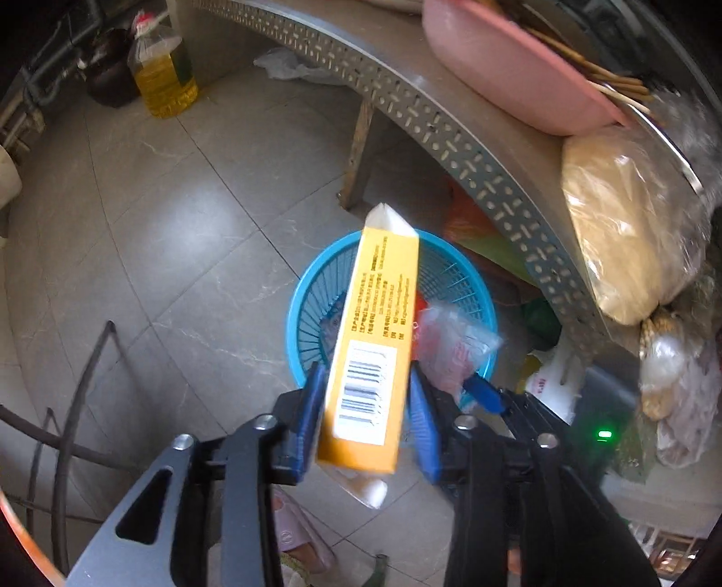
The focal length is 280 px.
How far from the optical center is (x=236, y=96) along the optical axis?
52.8 centimetres

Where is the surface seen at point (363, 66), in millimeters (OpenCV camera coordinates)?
(2, -211, 179)

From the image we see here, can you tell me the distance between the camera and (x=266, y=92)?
0.543 m

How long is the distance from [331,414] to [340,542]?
21.39 inches

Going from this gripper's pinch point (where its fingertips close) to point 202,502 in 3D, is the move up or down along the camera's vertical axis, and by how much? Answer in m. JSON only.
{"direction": "down", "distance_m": 0.018}

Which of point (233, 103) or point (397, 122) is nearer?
point (397, 122)

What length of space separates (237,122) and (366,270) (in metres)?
0.653

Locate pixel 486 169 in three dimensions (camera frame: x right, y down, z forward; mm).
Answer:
(96, -103, 180)

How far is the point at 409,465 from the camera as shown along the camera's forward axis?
0.464m

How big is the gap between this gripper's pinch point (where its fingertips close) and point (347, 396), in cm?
3.0

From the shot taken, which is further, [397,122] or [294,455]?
[397,122]

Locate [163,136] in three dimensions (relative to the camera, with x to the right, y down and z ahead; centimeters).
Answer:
(-51.4, -43.3, 48.1)

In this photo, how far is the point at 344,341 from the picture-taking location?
110 mm

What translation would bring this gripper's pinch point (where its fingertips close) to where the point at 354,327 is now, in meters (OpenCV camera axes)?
(-0.003, -0.025, -0.017)

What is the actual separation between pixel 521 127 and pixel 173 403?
0.649 meters

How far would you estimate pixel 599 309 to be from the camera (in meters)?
0.164

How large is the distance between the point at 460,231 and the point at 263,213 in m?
0.369

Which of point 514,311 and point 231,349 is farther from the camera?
point 514,311

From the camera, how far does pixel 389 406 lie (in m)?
0.101

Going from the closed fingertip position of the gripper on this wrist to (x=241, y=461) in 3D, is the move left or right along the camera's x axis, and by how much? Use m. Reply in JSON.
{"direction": "left", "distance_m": 0.030}

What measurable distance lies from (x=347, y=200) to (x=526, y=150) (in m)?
0.371

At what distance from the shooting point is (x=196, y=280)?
460 millimetres

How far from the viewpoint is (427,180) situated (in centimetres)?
56.9

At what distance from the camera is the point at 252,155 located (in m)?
0.514

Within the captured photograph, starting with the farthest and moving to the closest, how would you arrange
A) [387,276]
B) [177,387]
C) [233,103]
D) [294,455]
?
[233,103] > [177,387] > [387,276] > [294,455]

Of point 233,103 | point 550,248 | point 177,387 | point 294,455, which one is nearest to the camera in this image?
point 294,455

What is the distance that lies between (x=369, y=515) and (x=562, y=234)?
560 mm
